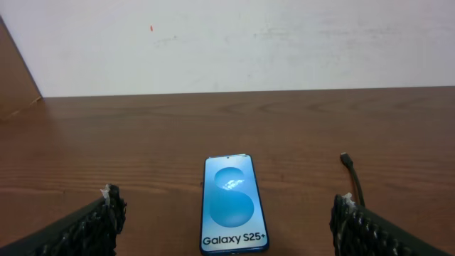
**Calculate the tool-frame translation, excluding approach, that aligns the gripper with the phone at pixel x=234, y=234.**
7 millimeters right, 145 millimeters down

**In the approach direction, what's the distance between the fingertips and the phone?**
About 107 millimeters

